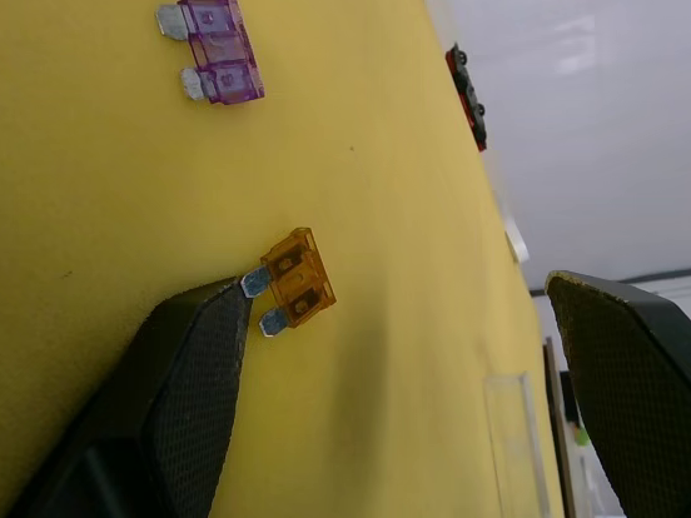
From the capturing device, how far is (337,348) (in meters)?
0.119

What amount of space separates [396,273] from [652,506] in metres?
0.108

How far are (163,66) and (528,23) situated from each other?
1064mm

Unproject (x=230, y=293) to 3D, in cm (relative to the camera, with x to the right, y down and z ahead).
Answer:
(-1.9, 0.6, 8.3)

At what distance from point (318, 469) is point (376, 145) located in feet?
0.378

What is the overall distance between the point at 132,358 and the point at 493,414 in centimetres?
24.8

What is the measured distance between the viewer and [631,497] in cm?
7.1

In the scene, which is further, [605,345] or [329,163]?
[329,163]

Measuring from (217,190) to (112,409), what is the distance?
0.153ft

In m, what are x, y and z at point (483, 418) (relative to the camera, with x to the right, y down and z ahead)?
(0.075, 0.086, 0.266)

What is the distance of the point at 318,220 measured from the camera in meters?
0.125

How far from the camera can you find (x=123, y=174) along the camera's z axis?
0.073 meters

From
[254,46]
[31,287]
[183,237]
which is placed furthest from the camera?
[254,46]

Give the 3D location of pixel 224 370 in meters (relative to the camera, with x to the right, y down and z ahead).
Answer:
(-0.019, 0.017, 0.077)

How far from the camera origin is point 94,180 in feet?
0.225

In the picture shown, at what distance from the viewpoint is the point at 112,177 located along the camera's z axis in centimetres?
7.1

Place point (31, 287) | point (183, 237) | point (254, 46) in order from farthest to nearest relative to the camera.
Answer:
point (254, 46)
point (183, 237)
point (31, 287)

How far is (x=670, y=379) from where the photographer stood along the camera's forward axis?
61 mm

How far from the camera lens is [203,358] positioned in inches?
2.74

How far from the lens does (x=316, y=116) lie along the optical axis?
13.6 centimetres

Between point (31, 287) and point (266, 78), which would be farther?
point (266, 78)

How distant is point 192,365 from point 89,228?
0.023 m

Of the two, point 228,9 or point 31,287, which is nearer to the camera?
point 31,287
